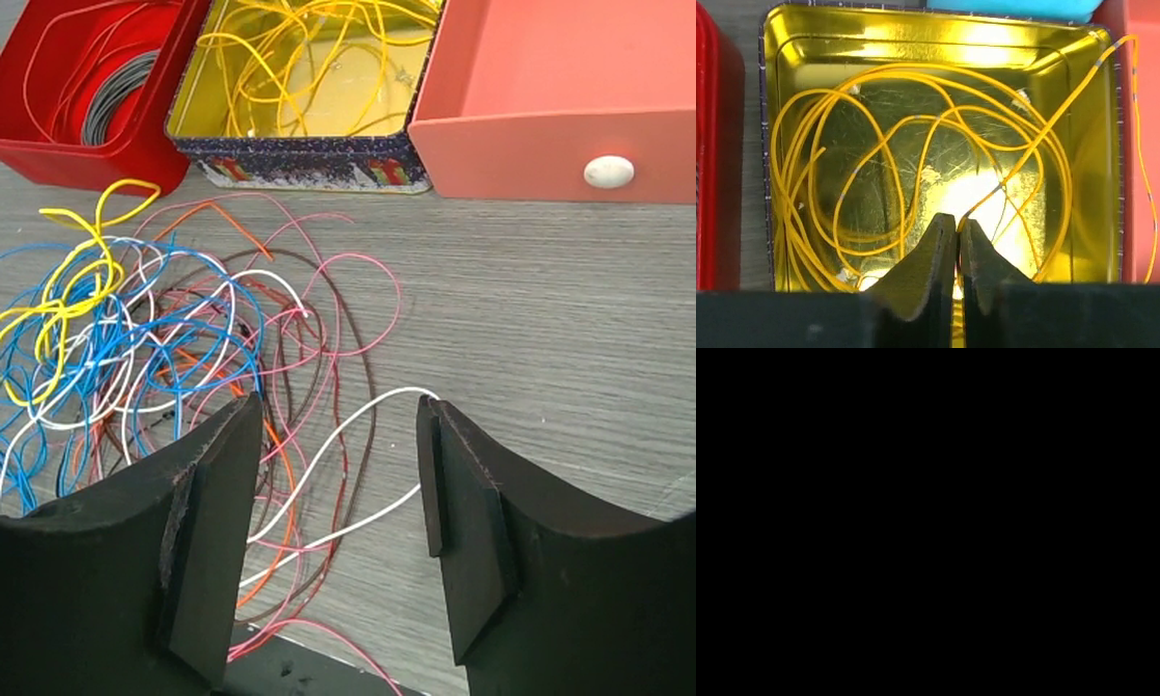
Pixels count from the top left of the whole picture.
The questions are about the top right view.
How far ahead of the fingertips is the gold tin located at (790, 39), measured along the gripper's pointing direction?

96 mm or so.

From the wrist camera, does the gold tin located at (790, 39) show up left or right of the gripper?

From what I can see, left.

